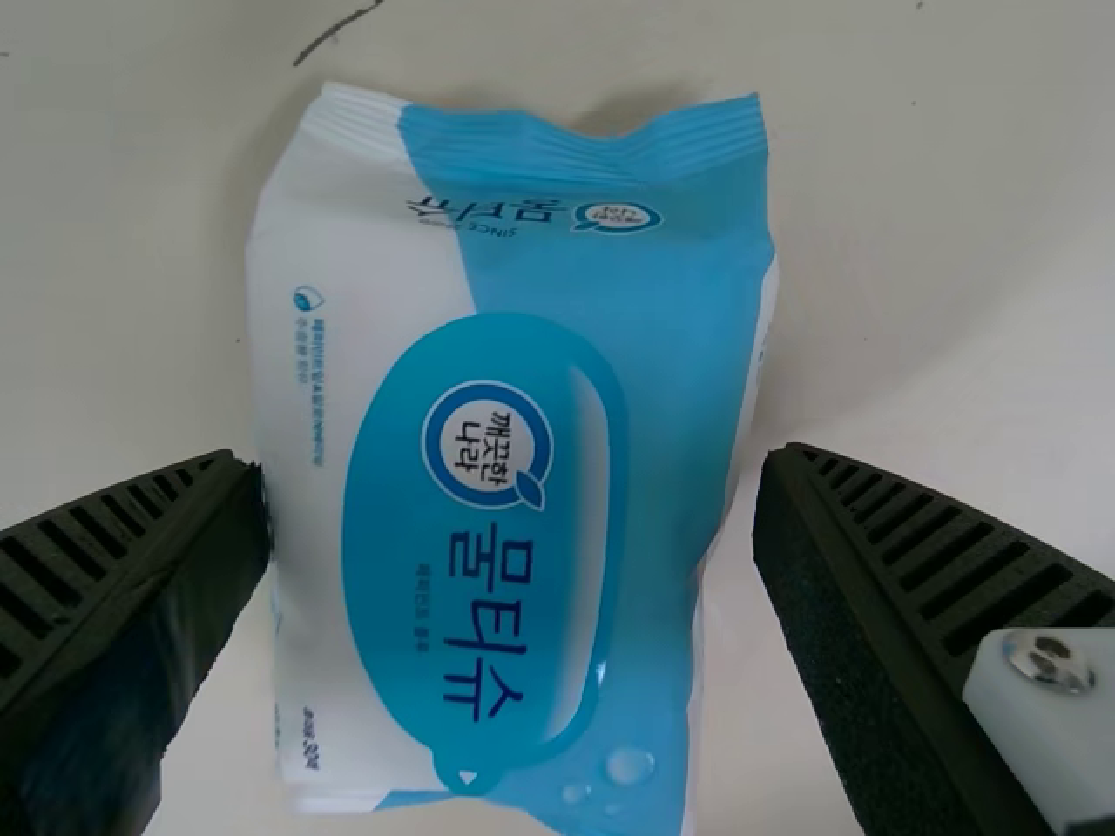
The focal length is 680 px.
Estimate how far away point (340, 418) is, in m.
0.105
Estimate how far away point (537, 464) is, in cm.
10.1
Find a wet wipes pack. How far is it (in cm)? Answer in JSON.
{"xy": [509, 312], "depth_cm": 9.8}
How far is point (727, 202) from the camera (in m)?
0.103
